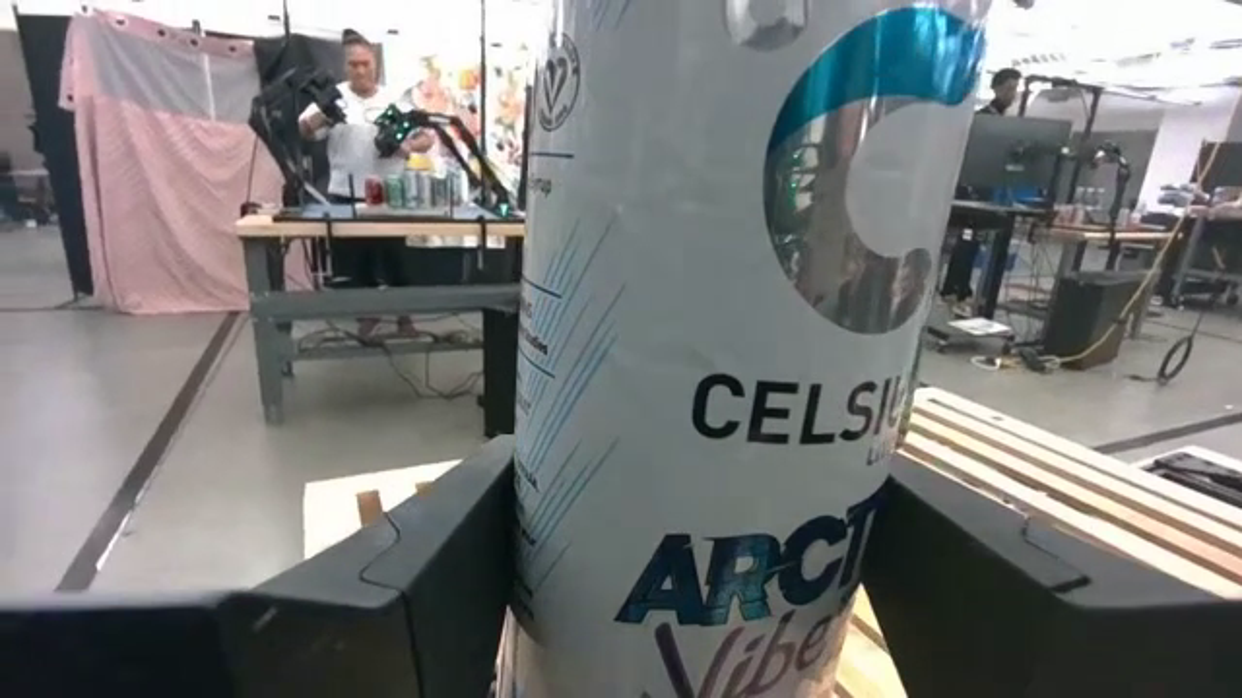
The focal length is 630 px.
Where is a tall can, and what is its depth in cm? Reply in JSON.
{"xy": [748, 136], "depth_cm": 6.0}
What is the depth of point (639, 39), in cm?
6.1
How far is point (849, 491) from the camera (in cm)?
7.5
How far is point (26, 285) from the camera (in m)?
4.122
